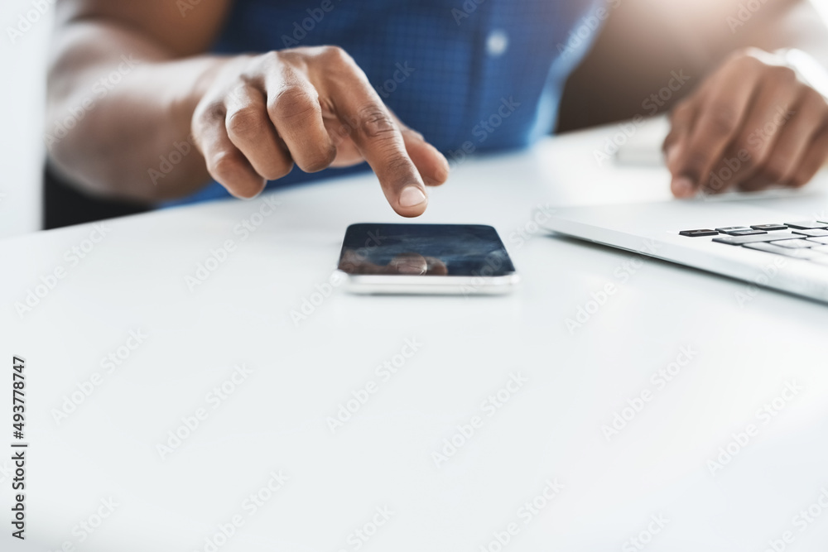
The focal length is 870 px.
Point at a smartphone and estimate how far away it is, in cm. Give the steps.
Position in the image: (425, 260)
Edges: (340, 256), (512, 265)
Span in pixels = √((512 − 340)² + (265 − 256)²) = 172 px
Real span ≈ 7.0 cm
Distance = focal length × real span ÷ span in pixels = 870 × 7.0 ÷ 172 = 35.4 cm
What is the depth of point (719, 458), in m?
0.249
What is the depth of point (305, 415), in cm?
26.6
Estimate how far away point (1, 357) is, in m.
0.291
